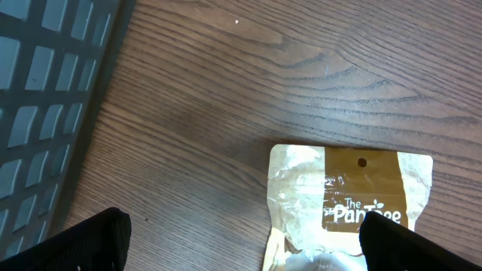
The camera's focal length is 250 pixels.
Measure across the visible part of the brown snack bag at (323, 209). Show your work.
Real size: about 12.9 cm
Endpoints: (269, 207), (419, 215)
Apparent size = sqrt((419 - 269)^2 + (215 - 207)^2) = 150 px
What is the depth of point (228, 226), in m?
0.247
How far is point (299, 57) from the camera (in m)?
0.222
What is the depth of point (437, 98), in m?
0.216
